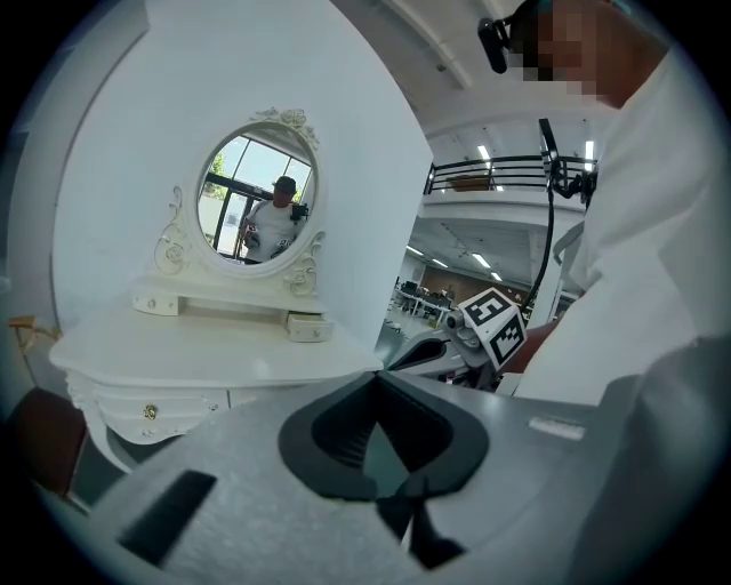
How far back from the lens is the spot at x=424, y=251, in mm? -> 5132 mm
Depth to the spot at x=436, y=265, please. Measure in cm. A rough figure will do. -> 539 cm
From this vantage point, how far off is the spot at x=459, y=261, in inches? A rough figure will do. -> 199 in
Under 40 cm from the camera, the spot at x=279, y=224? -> No
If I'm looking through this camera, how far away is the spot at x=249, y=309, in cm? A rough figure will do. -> 64 cm
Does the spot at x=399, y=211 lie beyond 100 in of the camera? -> No
